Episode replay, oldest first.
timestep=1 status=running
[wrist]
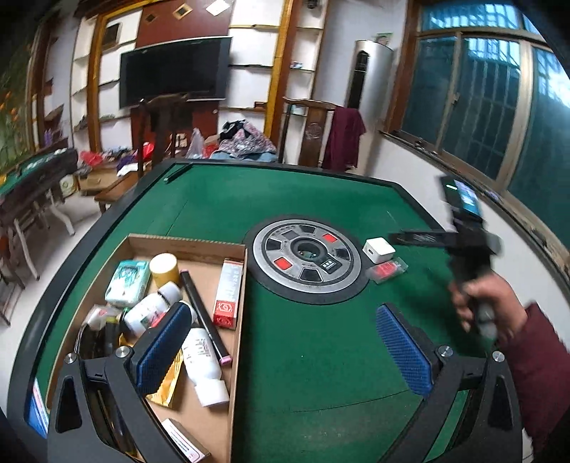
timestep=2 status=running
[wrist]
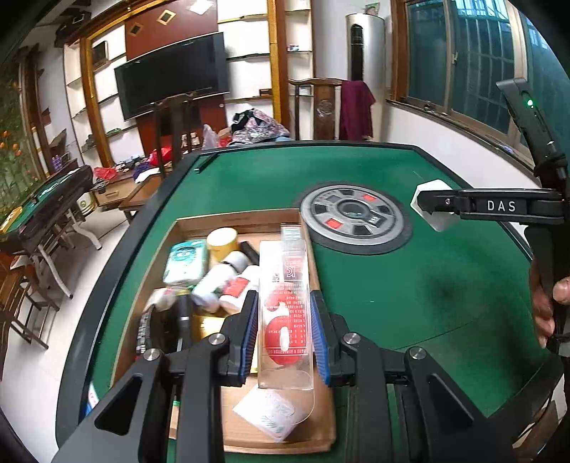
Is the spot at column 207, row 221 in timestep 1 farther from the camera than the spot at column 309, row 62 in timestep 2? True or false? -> False
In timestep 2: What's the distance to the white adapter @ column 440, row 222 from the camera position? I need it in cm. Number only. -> 17.2
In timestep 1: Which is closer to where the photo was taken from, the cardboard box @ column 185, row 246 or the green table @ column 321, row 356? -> green table
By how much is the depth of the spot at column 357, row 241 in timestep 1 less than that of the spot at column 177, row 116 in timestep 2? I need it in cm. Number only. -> 46.1
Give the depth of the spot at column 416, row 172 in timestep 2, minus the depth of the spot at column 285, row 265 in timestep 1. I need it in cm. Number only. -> 18.3
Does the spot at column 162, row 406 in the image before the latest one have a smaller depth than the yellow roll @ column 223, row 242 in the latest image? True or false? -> True
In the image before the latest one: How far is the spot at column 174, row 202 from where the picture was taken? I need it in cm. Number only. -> 45.2
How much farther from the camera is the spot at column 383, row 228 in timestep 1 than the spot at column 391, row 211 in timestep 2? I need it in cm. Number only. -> 10.1
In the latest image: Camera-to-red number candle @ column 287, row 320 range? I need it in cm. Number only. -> 10.6
